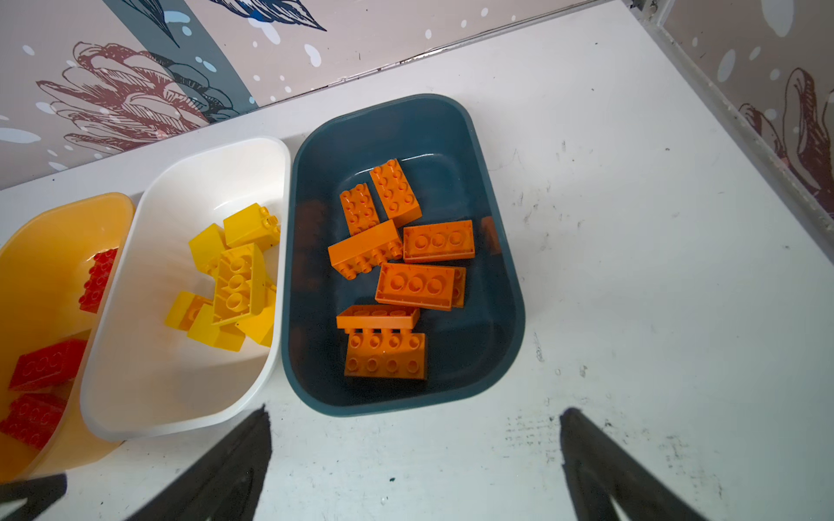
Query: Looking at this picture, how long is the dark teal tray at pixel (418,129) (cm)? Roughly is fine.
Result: 25 centimeters
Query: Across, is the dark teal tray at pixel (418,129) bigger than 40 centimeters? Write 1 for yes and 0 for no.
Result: 0
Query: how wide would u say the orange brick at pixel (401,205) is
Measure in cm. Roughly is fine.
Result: 3 centimeters
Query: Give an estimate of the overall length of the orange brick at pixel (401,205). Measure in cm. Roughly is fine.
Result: 7 centimeters
